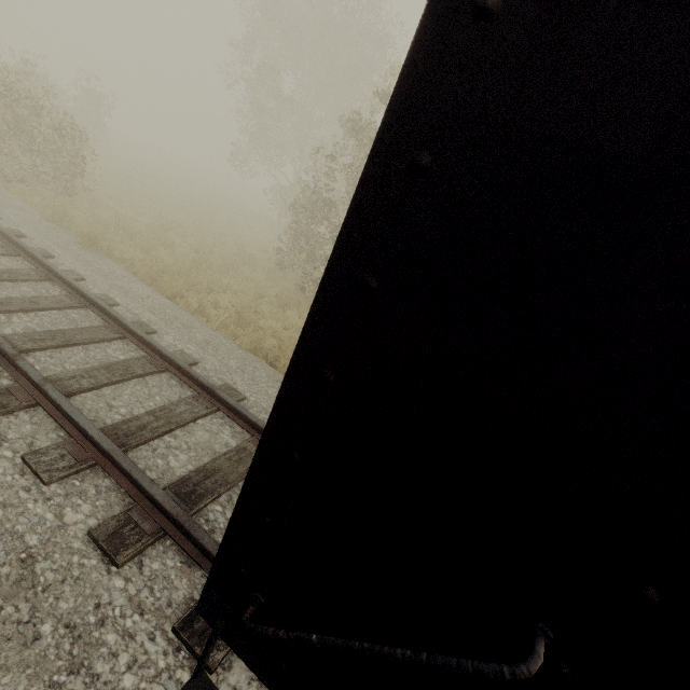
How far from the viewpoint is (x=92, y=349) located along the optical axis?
4.84 meters

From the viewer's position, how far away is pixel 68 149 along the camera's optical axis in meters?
12.5

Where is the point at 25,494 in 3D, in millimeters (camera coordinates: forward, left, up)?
(2879, 2667, -1246)

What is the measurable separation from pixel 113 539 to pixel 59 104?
93.6 ft

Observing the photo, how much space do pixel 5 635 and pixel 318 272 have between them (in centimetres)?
1037

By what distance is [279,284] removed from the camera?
40.9 feet

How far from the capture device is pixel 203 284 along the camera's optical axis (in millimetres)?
9336

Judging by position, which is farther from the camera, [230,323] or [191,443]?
[230,323]

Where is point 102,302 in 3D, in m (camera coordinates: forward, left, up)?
(5.62, 3.94, 0.69)

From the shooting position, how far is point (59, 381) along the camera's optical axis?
4031 millimetres

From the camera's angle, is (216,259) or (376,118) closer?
(216,259)

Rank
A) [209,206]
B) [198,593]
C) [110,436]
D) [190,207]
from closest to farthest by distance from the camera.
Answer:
[198,593], [110,436], [190,207], [209,206]

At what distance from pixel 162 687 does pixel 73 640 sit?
26.3 inches

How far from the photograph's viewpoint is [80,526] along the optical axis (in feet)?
9.23

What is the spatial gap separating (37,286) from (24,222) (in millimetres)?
4032

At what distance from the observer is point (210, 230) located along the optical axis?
53.0 feet

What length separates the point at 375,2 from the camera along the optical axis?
1903 centimetres

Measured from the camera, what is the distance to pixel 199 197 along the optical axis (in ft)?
79.0

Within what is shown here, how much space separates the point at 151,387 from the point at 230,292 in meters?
6.23

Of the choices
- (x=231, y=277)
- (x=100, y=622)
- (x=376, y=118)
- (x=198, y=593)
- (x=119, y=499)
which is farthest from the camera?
(x=376, y=118)

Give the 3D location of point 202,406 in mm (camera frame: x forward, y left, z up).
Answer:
(4586, 1899, -824)

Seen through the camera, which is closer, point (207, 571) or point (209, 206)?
point (207, 571)
